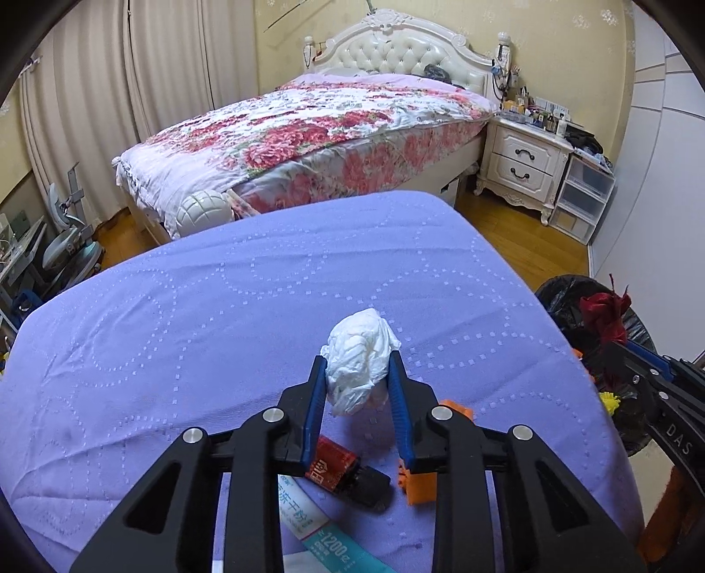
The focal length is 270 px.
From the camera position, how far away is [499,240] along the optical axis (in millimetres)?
1256

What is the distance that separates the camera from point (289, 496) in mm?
101

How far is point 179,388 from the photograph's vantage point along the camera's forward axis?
149 mm

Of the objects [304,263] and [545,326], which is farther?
[304,263]

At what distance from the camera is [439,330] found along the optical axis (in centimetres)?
17.4

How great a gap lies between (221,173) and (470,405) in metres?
0.477

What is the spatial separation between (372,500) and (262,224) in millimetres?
264

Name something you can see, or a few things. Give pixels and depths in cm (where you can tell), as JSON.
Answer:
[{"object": "black cap", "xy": [348, 474], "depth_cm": 10.5}, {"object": "floral bed", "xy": [317, 132], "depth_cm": 52.5}, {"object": "teal-and-white tube", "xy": [317, 529]}, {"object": "purple-covered table", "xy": [220, 309], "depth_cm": 19.5}, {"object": "red cloth", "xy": [604, 313]}, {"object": "white nightstand", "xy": [525, 163], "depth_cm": 121.9}]

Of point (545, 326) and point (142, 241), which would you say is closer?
point (545, 326)

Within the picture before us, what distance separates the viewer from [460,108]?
3.122 ft

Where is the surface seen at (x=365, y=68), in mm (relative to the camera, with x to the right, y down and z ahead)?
(76, -1884, 1647)

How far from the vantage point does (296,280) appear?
0.696 ft

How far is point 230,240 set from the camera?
0.253m

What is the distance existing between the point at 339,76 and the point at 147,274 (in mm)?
2075

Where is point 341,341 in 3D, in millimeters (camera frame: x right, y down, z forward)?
(-6, 19, 114)

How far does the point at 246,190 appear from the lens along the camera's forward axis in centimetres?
40.9

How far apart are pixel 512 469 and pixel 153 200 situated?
2.066ft

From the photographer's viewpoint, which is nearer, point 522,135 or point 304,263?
point 304,263
